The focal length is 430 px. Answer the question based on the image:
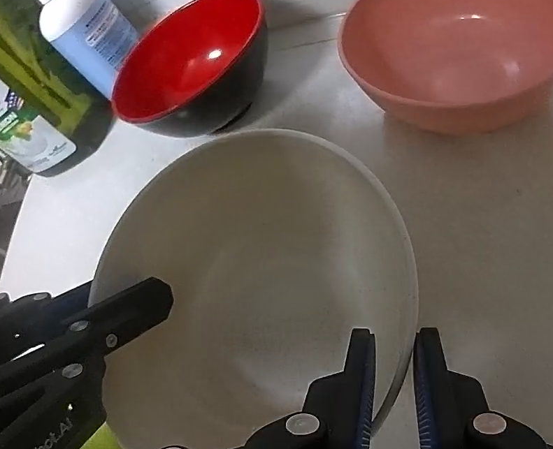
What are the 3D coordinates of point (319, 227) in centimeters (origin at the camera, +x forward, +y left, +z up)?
(16.9, -1.7, -0.1)

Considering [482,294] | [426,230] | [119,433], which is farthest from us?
[426,230]

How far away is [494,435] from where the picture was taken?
0.06 m

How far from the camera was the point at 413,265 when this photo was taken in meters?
0.11

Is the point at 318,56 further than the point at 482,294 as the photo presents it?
Yes

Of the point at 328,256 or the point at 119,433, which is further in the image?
the point at 328,256

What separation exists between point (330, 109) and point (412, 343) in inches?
7.75

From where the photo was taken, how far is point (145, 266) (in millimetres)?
179

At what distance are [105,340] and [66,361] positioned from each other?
2.1 cm

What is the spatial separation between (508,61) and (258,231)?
0.17 m

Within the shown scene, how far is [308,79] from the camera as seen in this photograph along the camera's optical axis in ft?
0.96

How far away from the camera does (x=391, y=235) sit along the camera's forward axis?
127 mm

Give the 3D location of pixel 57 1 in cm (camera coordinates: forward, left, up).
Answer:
(27.5, 18.4, 16.8)

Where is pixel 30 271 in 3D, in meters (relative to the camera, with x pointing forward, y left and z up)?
(0.361, 0.239, -0.043)

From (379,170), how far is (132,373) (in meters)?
0.17

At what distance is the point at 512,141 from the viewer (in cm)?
20.6

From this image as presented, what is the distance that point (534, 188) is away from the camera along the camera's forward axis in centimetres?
19.0

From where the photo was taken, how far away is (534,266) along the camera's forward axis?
0.574 feet

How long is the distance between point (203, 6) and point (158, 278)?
0.22 m

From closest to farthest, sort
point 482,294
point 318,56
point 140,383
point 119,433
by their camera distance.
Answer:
point 119,433, point 140,383, point 482,294, point 318,56

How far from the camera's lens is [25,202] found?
422mm

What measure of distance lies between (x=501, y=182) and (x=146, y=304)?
179mm
